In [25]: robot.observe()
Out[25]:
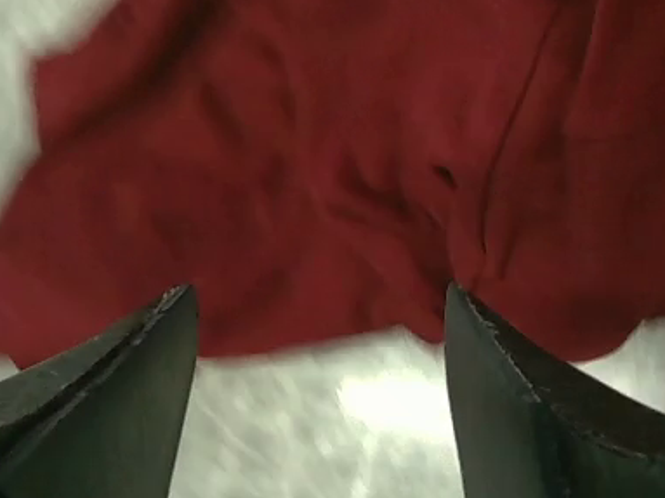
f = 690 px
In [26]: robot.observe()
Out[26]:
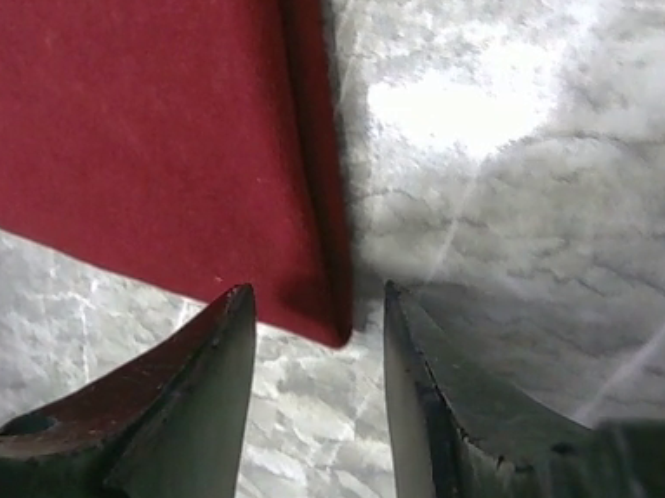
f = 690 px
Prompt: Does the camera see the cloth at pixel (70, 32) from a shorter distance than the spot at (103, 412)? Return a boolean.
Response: False

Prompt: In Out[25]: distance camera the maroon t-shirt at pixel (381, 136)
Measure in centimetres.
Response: Around 27 centimetres.

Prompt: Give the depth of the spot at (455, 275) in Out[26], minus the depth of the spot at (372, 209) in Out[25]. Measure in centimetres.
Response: -14 centimetres.

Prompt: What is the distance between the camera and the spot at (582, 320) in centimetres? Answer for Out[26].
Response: Around 12 centimetres.

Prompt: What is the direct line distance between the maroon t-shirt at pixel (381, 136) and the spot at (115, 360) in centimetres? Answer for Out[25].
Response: Around 19 centimetres.

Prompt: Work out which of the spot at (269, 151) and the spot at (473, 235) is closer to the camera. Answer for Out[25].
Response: The spot at (473, 235).

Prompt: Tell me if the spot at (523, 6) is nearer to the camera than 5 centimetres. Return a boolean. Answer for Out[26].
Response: False

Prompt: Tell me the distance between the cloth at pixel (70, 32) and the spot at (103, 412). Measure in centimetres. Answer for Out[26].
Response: Around 13 centimetres.

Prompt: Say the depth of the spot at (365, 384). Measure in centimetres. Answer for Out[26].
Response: Around 17 centimetres.

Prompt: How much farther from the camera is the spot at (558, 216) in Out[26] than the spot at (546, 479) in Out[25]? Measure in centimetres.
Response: 4 centimetres.

